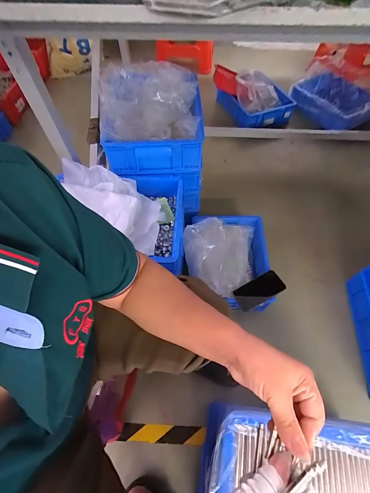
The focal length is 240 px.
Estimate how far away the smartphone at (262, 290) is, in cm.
77.6
